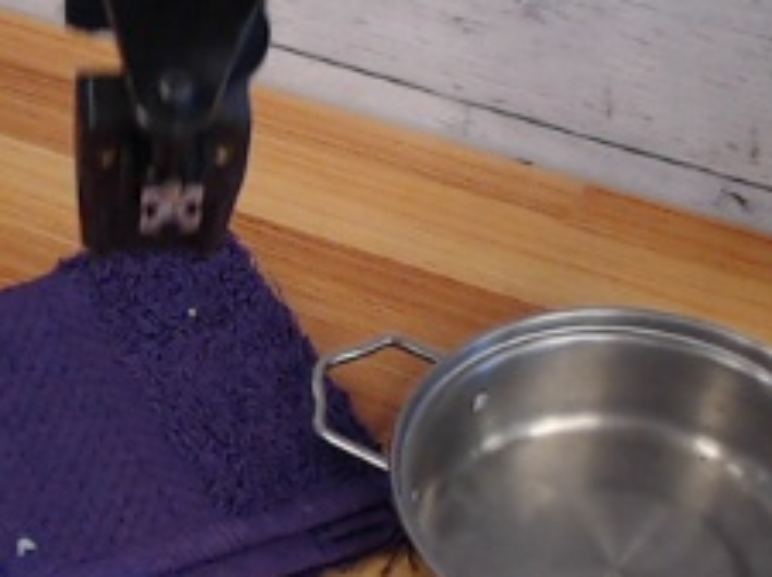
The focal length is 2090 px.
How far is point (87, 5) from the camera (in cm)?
41.5
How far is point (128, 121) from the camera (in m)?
0.340
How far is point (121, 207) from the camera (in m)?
0.375
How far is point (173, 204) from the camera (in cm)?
34.3
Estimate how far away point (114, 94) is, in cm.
34.3
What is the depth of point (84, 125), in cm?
34.2
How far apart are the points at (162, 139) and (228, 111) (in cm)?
2.2
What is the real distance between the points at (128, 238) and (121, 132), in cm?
4.6
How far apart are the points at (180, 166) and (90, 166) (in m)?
0.019
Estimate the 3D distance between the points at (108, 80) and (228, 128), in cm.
2.3
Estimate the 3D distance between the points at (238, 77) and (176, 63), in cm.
2.4
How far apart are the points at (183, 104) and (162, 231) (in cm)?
6.0
